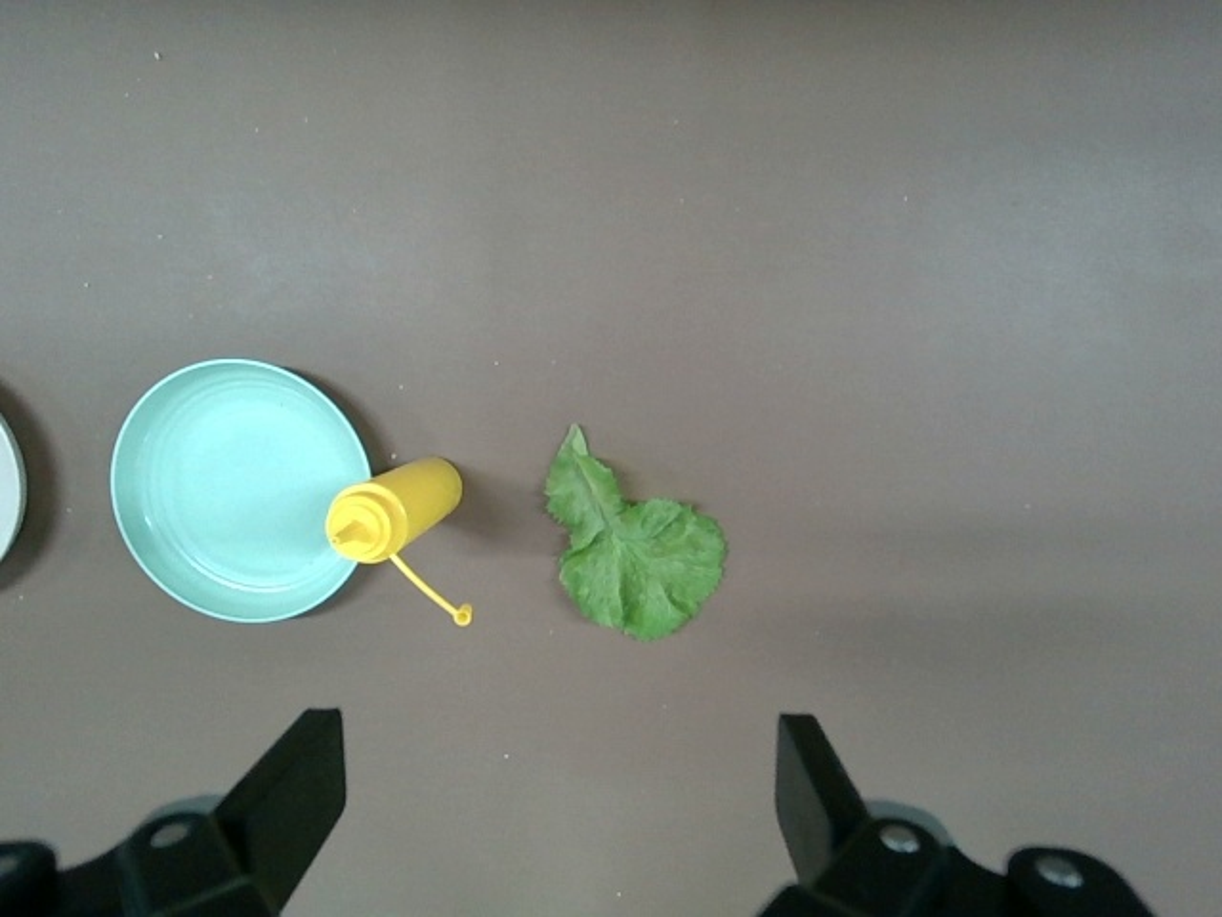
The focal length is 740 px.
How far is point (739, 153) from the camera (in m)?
0.522
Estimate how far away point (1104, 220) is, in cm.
51.9
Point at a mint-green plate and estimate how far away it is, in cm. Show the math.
Position in the image: (235, 453)
Endpoints: (216, 616), (257, 363)
Size in pixels = sqrt((257 - 216)^2 + (616 - 363)^2) = 256 px
Real size: about 19.6 cm
Depth = focal length * real size / size in pixels = 740 * 19.6 / 256 = 56.7 cm
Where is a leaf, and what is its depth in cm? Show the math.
Position in the image: (642, 564)
Endpoints: (548, 498), (702, 604)
Size in pixels = sqrt((702 - 548)^2 + (604 - 498)^2) = 187 px
Real size: about 14.3 cm
Depth = focal length * real size / size in pixels = 740 * 14.3 / 187 = 56.6 cm
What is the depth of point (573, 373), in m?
0.548
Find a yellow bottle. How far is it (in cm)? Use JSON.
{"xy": [379, 514], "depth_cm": 41.4}
